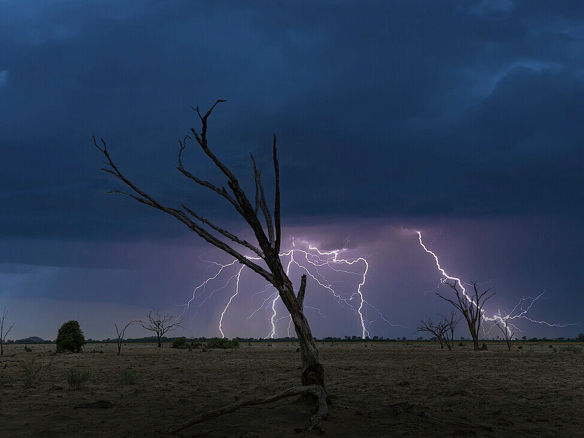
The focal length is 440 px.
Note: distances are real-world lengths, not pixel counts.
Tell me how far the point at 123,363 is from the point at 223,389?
16040 millimetres

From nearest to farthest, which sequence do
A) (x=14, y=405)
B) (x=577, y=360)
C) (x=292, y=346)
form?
(x=14, y=405)
(x=577, y=360)
(x=292, y=346)

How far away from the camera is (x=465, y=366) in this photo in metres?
24.2

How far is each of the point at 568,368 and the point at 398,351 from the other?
23398 mm

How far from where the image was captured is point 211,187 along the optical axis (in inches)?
393

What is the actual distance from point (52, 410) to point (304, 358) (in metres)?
6.35

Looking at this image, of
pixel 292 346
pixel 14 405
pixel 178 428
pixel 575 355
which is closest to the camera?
pixel 178 428

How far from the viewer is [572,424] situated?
9438 millimetres

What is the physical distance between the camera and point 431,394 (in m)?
13.4

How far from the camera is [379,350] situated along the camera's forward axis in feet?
163

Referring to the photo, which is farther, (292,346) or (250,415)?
(292,346)

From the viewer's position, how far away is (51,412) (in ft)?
34.2

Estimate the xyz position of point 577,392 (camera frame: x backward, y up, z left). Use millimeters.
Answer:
(-13868, -5393, -8837)

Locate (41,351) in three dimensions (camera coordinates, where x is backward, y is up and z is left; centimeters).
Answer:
(-4917, -1475, 2799)

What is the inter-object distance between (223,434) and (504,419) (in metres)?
6.09

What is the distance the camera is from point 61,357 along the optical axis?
34.2 m

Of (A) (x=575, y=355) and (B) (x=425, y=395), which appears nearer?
(B) (x=425, y=395)

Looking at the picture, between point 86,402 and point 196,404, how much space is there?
318 centimetres

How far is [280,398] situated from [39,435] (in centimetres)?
451

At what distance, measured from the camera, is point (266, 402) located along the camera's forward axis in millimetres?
8198

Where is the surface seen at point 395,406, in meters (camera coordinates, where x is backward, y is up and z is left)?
(-9.99, -4.22, -2.32)

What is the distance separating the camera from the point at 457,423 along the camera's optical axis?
8715mm

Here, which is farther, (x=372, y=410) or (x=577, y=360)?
(x=577, y=360)
